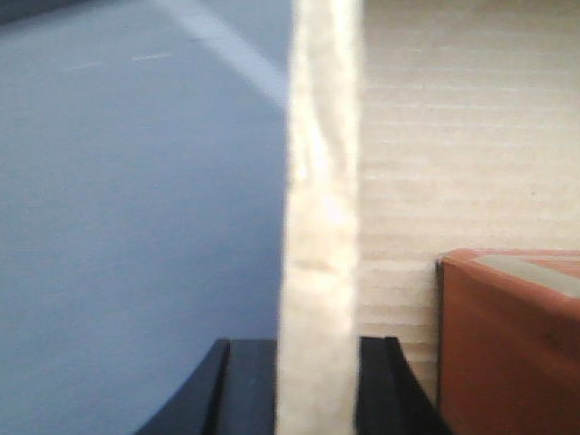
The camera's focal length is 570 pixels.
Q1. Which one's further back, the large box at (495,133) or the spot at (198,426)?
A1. the large box at (495,133)

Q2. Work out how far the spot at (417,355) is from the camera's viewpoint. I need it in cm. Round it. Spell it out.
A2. twenty-four centimetres

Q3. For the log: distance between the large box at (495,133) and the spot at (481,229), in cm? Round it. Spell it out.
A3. four centimetres

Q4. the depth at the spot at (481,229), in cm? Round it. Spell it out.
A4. twenty-five centimetres

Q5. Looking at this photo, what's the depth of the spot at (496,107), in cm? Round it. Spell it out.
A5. twenty-five centimetres

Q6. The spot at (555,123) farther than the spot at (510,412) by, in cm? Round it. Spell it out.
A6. eight centimetres

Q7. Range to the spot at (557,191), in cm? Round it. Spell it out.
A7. twenty-five centimetres

